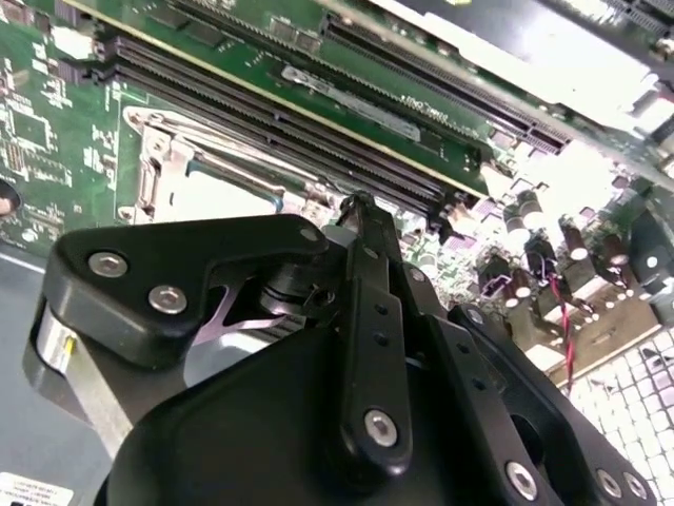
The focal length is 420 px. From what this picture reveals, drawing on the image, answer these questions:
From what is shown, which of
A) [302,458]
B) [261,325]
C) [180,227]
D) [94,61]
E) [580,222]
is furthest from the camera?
[580,222]

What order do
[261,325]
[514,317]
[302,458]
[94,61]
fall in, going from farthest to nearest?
[514,317]
[94,61]
[261,325]
[302,458]

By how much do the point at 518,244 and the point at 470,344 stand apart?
0.325 ft

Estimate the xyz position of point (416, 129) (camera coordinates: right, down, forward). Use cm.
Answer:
(2.7, -4.0, 14.0)

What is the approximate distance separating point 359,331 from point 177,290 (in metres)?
0.04

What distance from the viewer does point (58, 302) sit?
0.07 meters

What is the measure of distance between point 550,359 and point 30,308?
10.38 inches

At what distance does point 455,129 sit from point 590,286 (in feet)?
0.29

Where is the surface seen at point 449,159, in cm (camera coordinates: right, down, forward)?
(3.7, -2.9, 13.6)

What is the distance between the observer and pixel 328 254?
11.9 centimetres

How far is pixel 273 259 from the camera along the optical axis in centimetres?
10.3

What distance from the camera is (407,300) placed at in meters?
0.11

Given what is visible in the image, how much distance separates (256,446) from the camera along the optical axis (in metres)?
0.06

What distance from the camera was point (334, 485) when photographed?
61 millimetres

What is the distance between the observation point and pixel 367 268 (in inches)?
4.46

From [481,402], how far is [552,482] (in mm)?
27

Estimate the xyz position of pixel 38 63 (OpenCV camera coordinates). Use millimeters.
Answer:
(-116, -72, 160)

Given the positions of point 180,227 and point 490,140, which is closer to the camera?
point 180,227

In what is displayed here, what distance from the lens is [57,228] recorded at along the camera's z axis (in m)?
0.22

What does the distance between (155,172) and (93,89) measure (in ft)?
0.13

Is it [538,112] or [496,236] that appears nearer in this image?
[538,112]

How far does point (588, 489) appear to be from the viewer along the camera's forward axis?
3.06 inches

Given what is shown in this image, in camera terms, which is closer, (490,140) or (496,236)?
(490,140)
